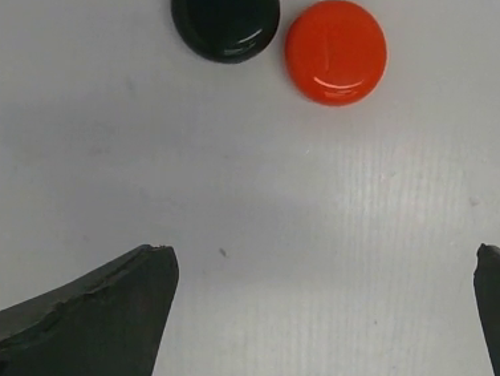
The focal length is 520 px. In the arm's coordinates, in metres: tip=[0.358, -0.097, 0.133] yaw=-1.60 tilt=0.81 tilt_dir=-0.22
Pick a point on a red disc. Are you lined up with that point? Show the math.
Red disc: pixel (336, 51)
Spot straight below the gripper: (277, 209)
Gap right in the picture: about 0.025 m
Gap up in the picture: about 0.075 m
Picture right, in the arm's axes = (cos(yaw), sin(yaw)) = (cos(-1.60), sin(-1.60)) = (-0.029, -1.000)
Picture up, in the arm's axes = (-sin(yaw), cos(yaw)) = (1.000, -0.029)
Move = gap right * picture right + gap up * picture up = 0.025 * (-0.029, -1.000) + 0.075 * (1.000, -0.029) = (0.074, -0.027) m
New position = tip + move = (0.358, -0.097) + (0.074, -0.027) = (0.432, -0.124) m
Length of the move = sqrt(0.074^2 + (-0.027)^2) = 0.079 m
Lined up (within 0.02 m)? 0.079 >= 0.02, so no
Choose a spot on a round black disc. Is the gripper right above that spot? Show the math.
Round black disc: pixel (227, 8)
Spot straight below the gripper: (277, 209)
Gap right in the picture: about -0.025 m
Gap up in the picture: about 0.092 m
Picture right, in the arm's axes = (cos(yaw), sin(yaw)) = (cos(-1.60), sin(-1.60)) = (-0.029, -1.000)
Picture up, in the arm's axes = (-sin(yaw), cos(yaw)) = (1.000, -0.029)
Move = gap right * picture right + gap up * picture up = -0.025 * (-0.029, -1.000) + 0.092 * (1.000, -0.029) = (0.093, 0.022) m
New position = tip + move = (0.358, -0.097) + (0.093, 0.022) = (0.451, -0.075) m
Length of the move = sqrt(0.093^2 + 0.022^2) = 0.096 m
Lined up (within 0.02 m)? 0.096 >= 0.02, so no
